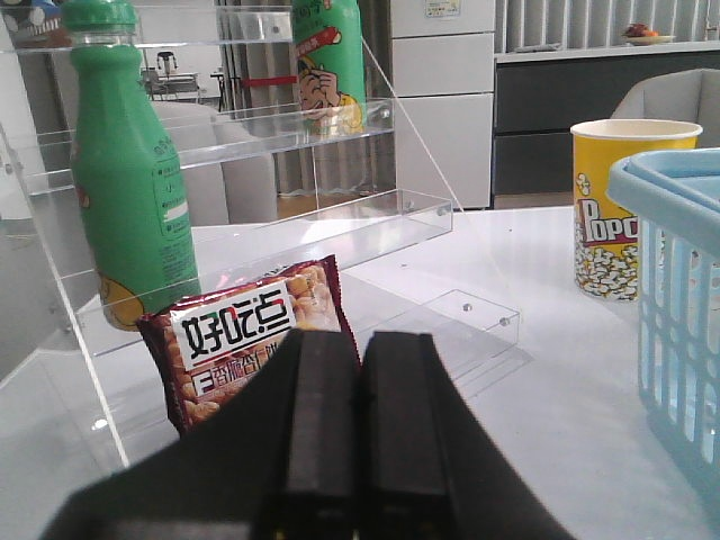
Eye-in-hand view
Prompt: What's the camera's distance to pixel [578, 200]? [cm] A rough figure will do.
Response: Roughly 59 cm from the viewpoint.

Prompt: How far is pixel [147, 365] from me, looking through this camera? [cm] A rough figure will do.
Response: Looks like 53 cm.

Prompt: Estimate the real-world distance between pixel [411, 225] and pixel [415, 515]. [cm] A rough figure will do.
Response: Straight line: 45 cm.

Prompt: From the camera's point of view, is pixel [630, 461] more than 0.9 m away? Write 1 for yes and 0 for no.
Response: 0

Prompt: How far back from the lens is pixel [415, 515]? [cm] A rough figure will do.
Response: I'd estimate 7 cm.

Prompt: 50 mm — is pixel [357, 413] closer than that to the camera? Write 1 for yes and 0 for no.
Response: 0

